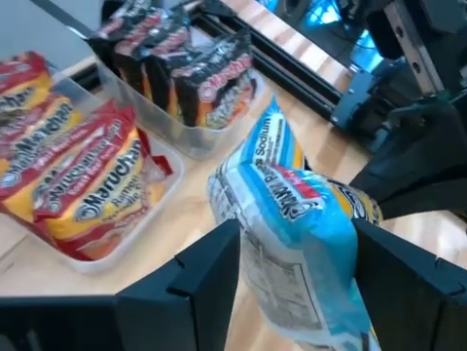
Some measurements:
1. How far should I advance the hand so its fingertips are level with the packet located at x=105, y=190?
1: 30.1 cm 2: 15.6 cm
2
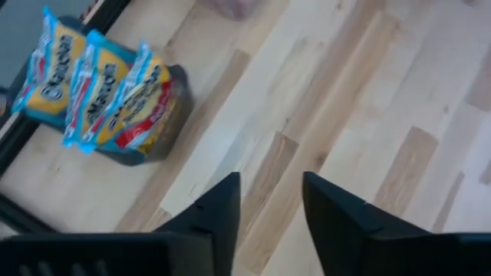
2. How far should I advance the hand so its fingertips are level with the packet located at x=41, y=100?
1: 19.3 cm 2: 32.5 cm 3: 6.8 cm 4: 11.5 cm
1
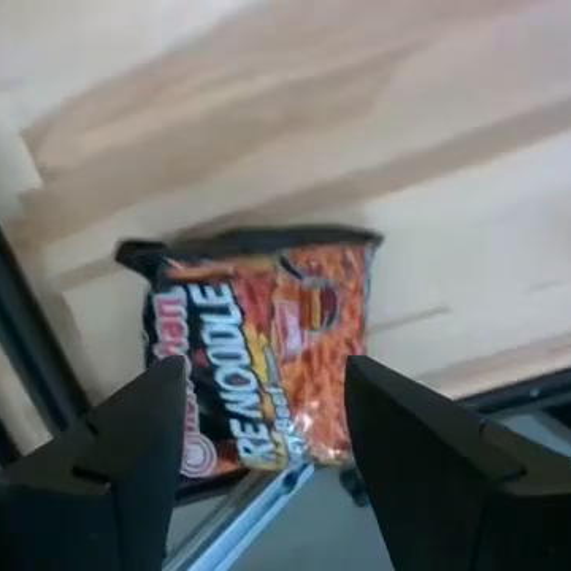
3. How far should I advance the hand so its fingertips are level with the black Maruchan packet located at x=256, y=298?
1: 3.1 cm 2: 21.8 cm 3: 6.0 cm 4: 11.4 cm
4
